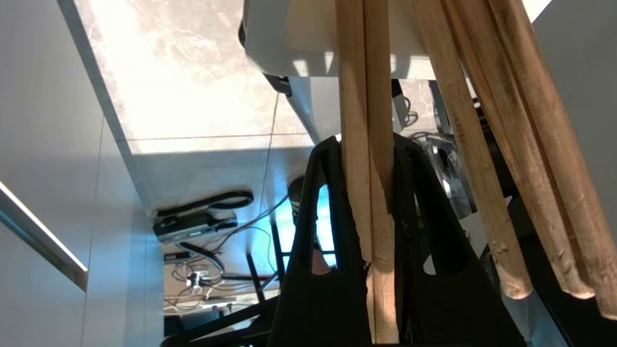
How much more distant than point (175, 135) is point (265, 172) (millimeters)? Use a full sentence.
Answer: The additional distance from the camera to point (265, 172), beyond point (175, 135), is 260 millimetres.
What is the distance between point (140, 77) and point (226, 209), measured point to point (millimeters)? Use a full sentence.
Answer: distance from point (140, 77) to point (226, 209) is roughly 704 millimetres
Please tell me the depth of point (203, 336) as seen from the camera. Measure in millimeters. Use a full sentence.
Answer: The scene depth at point (203, 336) is 359 millimetres.
